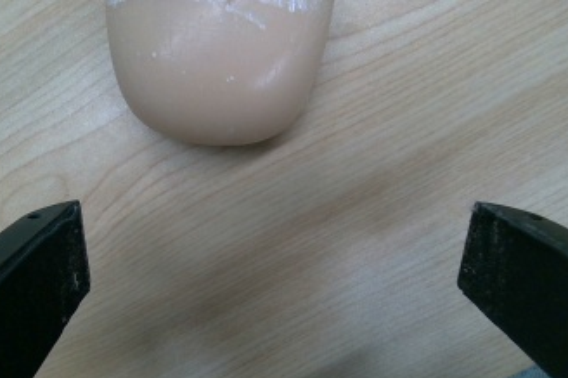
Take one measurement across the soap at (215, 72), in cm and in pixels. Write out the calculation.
Real span ≈ 5.1 cm
Edges: (116, 72), (317, 72)
Span in the image = 317 − 116 = 201 px
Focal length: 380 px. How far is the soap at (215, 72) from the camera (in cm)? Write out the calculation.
Depth = focal length × real span ÷ span in the image = 380 × 5.1 ÷ 201 = 9.6 cm
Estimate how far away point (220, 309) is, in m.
0.12
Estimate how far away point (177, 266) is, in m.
0.12
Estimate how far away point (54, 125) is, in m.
0.12
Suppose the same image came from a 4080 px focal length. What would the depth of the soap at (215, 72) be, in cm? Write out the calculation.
Depth = focal length × real span ÷ span in the image = 4080 × 5.1 ÷ 201 = 103.5 cm
